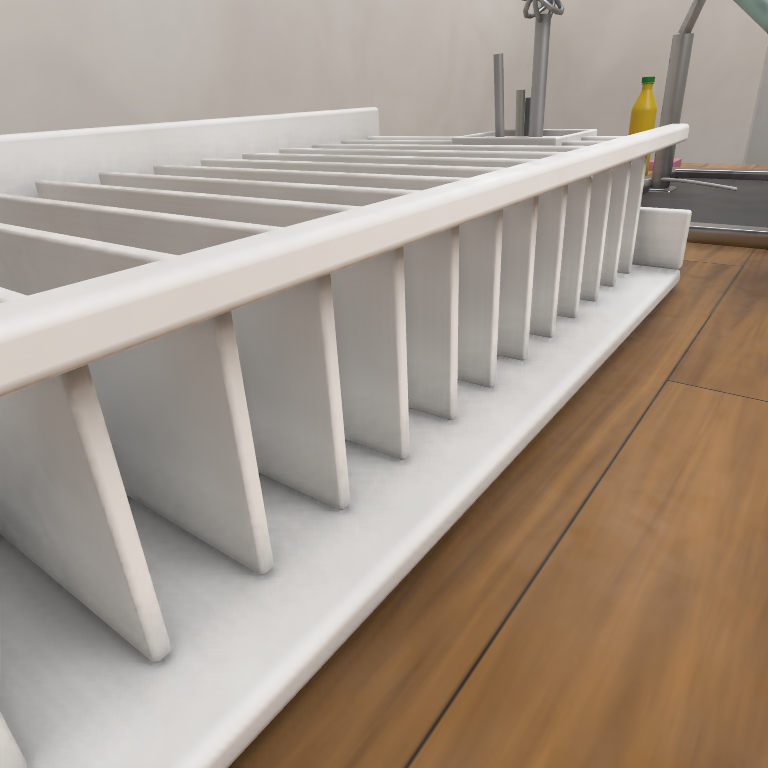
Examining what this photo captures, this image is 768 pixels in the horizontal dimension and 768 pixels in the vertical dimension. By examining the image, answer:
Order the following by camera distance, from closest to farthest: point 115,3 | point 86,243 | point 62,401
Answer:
1. point 62,401
2. point 86,243
3. point 115,3

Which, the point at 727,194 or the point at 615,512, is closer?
the point at 615,512

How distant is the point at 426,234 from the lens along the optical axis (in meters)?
0.300

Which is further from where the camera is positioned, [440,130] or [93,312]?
[440,130]

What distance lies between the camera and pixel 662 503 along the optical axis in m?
0.387

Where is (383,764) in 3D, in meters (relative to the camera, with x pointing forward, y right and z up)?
(0.244, 0.000, -0.159)

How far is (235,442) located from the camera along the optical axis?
26.9 centimetres

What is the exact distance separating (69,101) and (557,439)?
40.26 inches

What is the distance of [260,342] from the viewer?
1.096ft

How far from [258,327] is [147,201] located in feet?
0.664

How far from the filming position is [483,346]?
1.555 ft

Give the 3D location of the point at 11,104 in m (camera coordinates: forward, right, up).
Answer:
(0.944, -0.600, 0.450)

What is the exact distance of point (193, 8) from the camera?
115.1 cm

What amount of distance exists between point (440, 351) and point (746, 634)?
0.792 ft

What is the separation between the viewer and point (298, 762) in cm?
24.7

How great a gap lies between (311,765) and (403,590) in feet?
0.339

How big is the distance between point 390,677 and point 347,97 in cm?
155.8

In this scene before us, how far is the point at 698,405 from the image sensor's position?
500 mm

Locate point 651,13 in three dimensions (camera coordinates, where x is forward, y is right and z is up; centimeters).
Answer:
(208.0, 95.0, 131.6)

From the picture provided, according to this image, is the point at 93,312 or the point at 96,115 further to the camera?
the point at 96,115

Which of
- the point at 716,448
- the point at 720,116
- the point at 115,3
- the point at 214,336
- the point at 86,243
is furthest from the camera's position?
the point at 720,116

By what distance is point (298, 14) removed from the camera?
4.457ft

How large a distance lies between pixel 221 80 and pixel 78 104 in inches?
12.78
